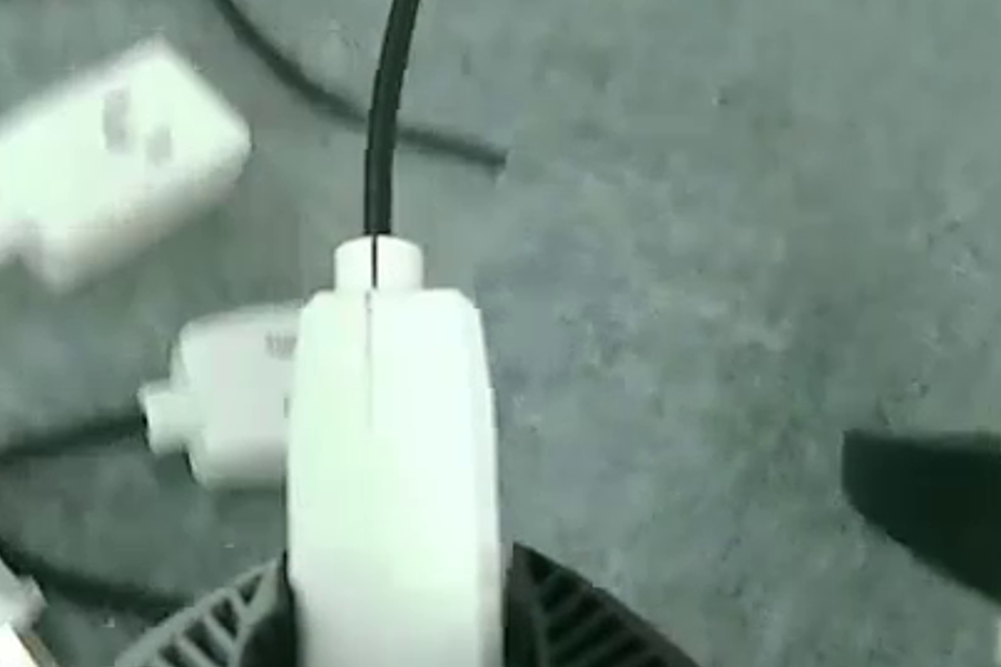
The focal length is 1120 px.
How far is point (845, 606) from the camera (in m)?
0.264
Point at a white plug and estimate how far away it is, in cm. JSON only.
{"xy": [120, 153], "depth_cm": 22.4}
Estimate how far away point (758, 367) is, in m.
0.287
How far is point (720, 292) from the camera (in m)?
0.293
